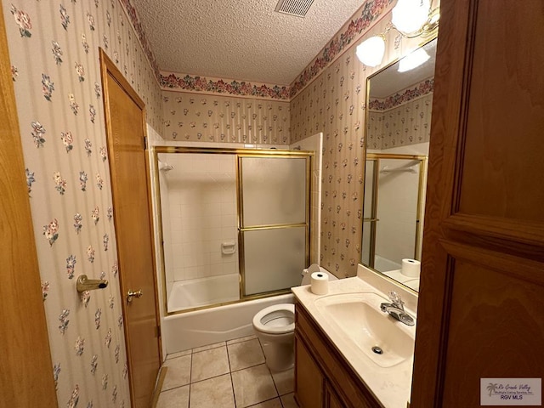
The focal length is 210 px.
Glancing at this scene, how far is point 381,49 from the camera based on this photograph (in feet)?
3.90

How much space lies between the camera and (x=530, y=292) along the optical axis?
320 mm

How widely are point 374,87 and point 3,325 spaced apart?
1823 mm

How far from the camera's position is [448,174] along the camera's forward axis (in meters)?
0.42

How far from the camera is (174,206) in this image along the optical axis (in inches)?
98.3

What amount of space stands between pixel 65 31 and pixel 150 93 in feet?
4.14

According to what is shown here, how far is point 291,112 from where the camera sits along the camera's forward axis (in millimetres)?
2682

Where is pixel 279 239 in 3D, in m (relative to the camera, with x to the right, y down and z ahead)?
(0.08, 0.37, 2.20)

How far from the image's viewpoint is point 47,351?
48 centimetres

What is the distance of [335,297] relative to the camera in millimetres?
1275

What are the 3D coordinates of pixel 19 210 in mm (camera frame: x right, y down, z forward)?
(-499, 13, 416)

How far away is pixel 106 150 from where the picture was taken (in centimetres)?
94

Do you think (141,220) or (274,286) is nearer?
(141,220)

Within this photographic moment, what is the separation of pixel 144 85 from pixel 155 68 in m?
0.58

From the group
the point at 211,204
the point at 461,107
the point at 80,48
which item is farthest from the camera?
the point at 211,204

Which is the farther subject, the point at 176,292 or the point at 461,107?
the point at 176,292

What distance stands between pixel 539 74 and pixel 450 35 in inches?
7.1

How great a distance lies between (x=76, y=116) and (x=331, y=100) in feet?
5.68

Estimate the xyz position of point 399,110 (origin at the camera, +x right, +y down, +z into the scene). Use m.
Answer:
(0.75, -0.55, 1.24)

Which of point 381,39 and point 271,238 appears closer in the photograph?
point 381,39

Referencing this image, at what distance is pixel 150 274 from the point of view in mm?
1542

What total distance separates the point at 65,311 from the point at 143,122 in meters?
1.28

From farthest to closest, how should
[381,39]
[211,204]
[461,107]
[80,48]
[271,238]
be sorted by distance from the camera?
1. [211,204]
2. [271,238]
3. [381,39]
4. [80,48]
5. [461,107]
